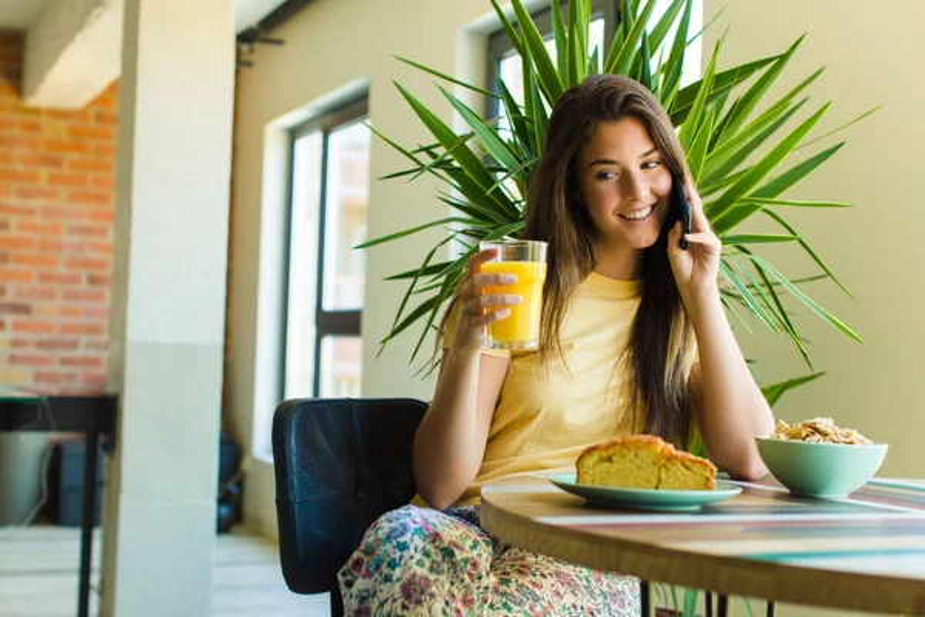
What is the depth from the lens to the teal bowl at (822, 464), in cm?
125.7
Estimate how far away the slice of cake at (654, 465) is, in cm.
110.6
